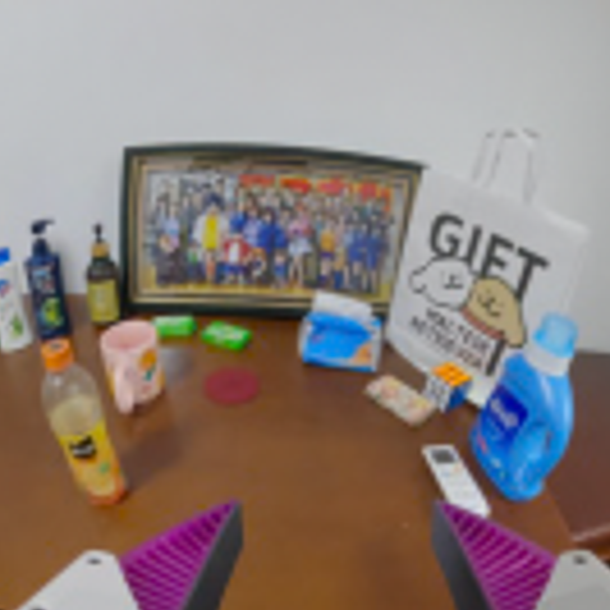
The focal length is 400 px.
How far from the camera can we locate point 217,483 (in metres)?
0.457

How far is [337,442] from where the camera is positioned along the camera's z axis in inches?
21.32

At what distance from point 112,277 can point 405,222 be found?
0.610 m

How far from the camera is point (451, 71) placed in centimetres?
72.2

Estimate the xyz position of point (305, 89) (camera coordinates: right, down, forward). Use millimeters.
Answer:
(-10, -451, 748)

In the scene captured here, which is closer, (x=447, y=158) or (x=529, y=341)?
(x=529, y=341)

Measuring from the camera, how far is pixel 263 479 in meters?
0.471

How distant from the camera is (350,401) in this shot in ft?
2.065

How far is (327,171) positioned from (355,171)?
2.18 inches

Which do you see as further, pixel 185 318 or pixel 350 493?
pixel 185 318

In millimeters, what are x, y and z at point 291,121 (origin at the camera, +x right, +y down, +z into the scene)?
(-35, -385, 776)

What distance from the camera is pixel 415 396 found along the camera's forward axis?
62.3cm

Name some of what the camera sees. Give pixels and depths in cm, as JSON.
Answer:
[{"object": "blue bottle", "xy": [525, 415], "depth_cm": 43.4}, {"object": "round wooden table", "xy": [286, 534], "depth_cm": 39.7}, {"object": "white gift bag", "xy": [483, 268], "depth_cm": 58.9}, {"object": "pink cup", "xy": [139, 360], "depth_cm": 54.8}, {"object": "orange bottle", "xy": [84, 424], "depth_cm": 34.1}, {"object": "blue box", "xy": [341, 327], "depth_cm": 70.0}]

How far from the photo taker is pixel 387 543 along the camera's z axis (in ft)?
1.276

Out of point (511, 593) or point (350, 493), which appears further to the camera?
point (350, 493)

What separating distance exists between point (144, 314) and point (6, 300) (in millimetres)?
316

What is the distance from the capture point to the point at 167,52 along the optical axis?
68.7 cm

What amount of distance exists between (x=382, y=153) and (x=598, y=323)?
79.7cm
